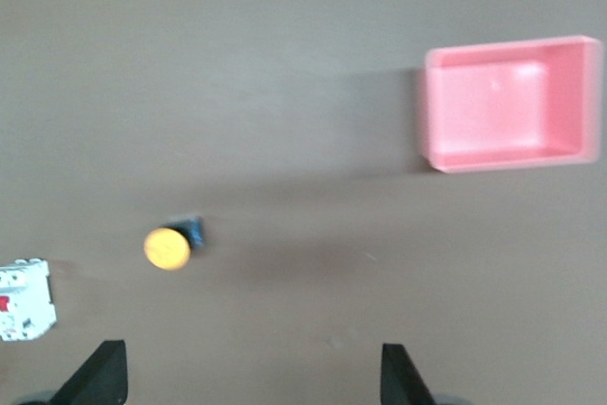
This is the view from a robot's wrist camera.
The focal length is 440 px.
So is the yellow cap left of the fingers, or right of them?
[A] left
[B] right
[A]
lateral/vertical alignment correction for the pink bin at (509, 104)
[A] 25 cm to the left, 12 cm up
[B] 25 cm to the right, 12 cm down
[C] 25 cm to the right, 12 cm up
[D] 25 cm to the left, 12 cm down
[C]
